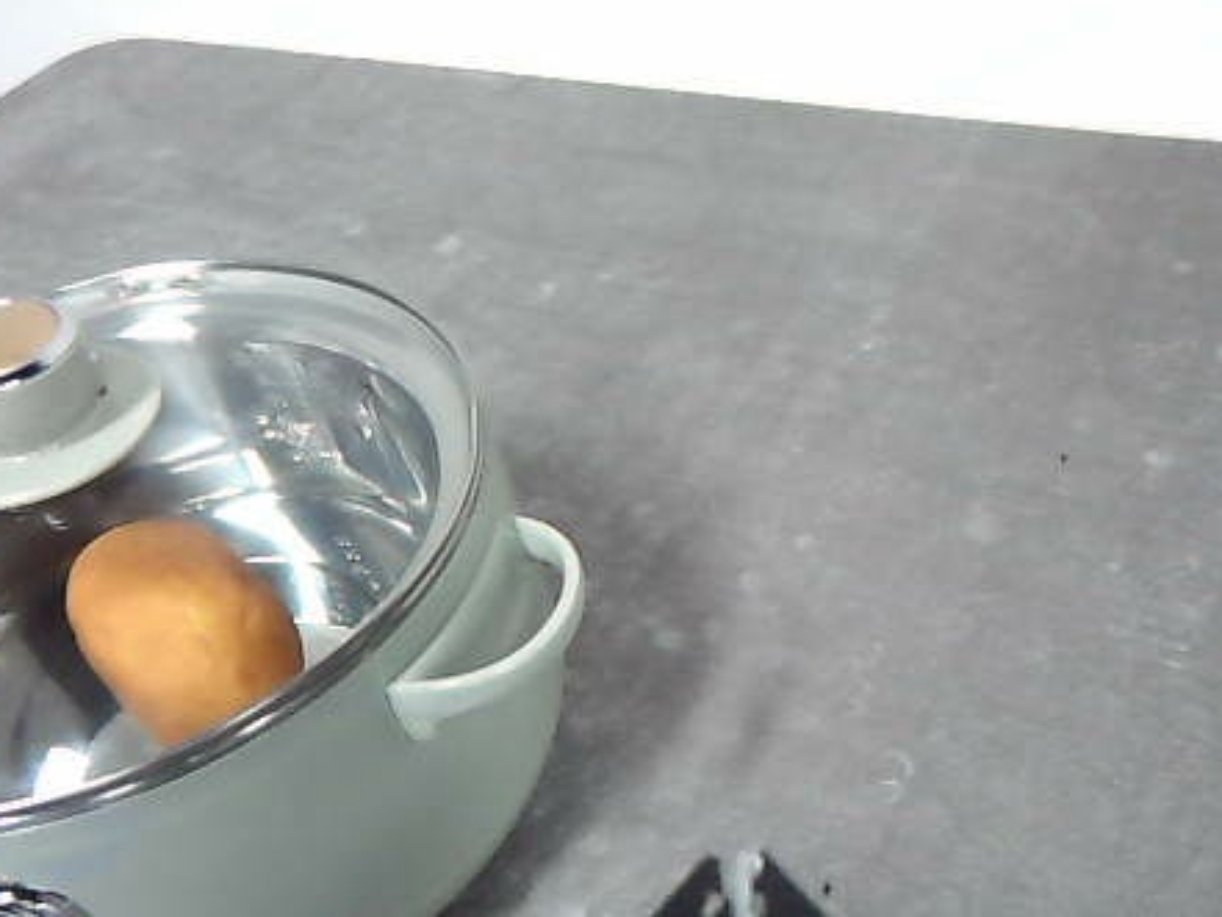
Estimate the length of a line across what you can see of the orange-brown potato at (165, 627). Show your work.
Real span ≈ 5.5 cm
Opposite edges: (99, 672), (251, 570)
Span in the image = √((251 − 99)² + (672 − 570)²) = 183 px
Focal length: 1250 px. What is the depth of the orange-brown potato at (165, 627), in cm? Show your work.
Depth = focal length × real span / span in the image = 1250 × 5.5 / 183 = 37.6 cm
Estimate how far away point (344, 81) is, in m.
0.865
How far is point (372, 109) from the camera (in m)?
0.832
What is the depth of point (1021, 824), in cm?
43.1
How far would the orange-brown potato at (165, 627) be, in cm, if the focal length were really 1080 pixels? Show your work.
Depth = focal length × real span / span in the image = 1080 × 5.5 / 183 = 32.5 cm
